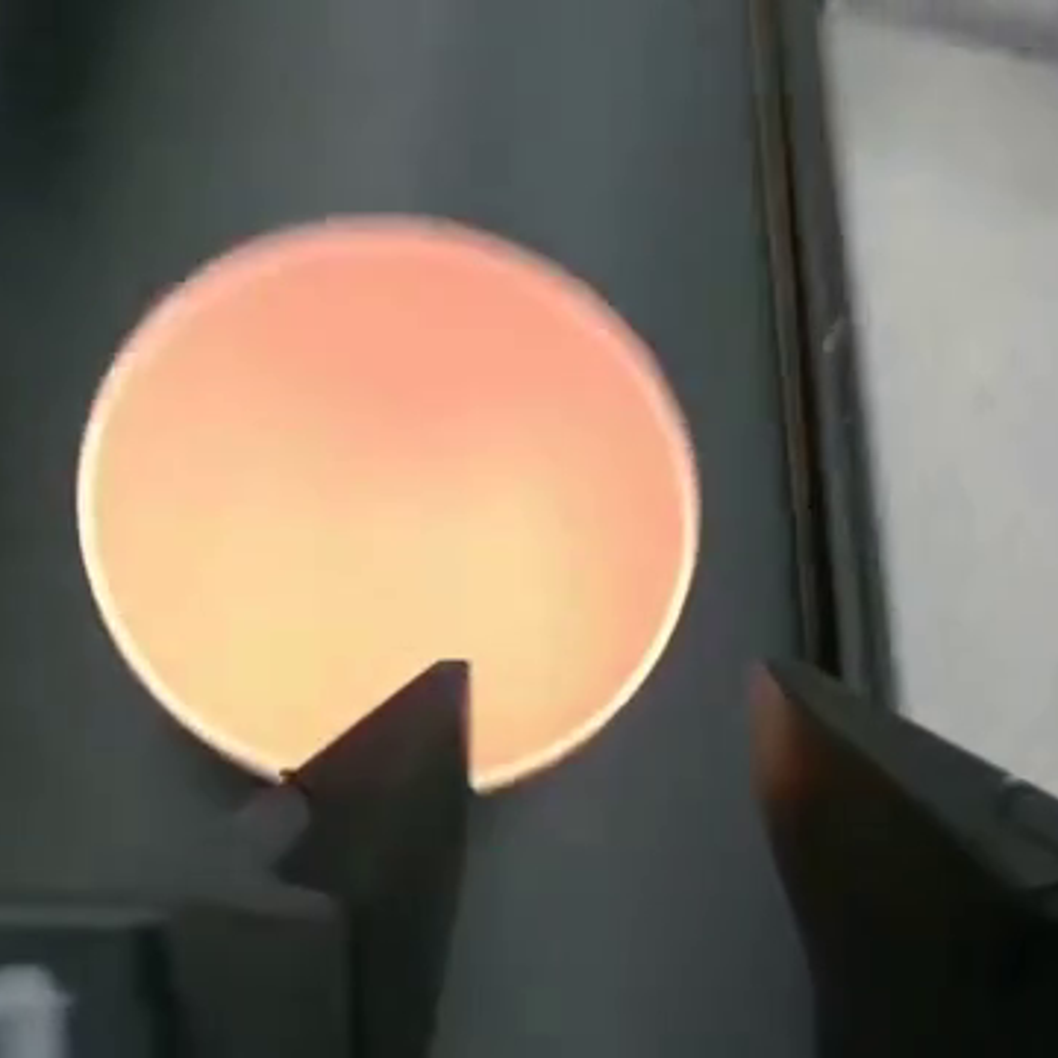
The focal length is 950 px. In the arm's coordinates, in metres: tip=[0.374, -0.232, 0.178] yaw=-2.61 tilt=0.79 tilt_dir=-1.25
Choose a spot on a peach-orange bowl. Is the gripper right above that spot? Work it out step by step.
Peach-orange bowl: pixel (386, 474)
Spot straight below the gripper: (425, 838)
Error right in the picture ≈ -0.019 m
Error up in the picture ≈ 0.108 m
Picture right, in the arm's axes = (cos(yaw), sin(yaw)) = (cos(-2.61), sin(-2.61)) = (-0.862, -0.507)
Picture up, in the arm's axes = (-sin(yaw), cos(yaw)) = (0.507, -0.862)
Move = error right * picture right + error up * picture up = -0.019 * (-0.862, -0.507) + 0.108 * (0.507, -0.862) = (0.071, -0.083) m
Target = tip + move = (0.374, -0.232) + (0.071, -0.083) = (0.445, -0.315) m
Distance to move = sqrt(0.071^2 + (-0.083)^2) = 0.109 m
Lined up (within 0.02 m)? 0.109 >= 0.02, so no
